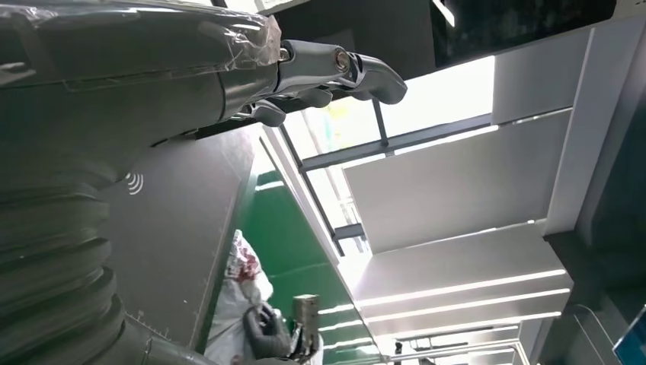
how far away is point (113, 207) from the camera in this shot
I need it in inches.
Approx. 14.7 in
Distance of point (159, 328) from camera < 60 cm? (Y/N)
Y
